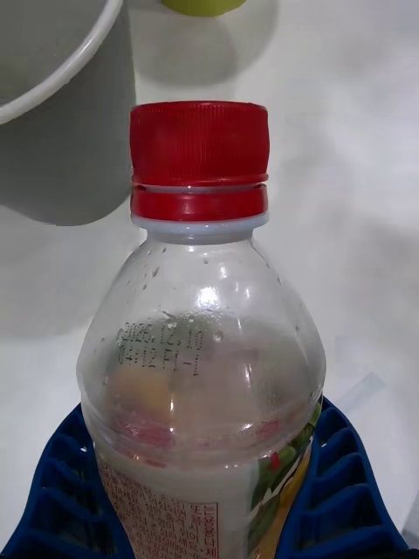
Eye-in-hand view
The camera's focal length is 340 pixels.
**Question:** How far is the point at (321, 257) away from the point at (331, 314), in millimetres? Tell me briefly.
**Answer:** The distance of the point at (321, 257) from the point at (331, 314) is about 64 millimeters.

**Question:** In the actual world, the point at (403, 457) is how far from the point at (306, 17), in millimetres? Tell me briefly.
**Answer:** The point at (306, 17) lies at a distance from the point at (403, 457) of about 521 millimeters.

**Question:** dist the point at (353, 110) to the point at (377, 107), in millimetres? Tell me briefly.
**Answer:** Going straight from the point at (353, 110) to the point at (377, 107) covers 30 millimeters.

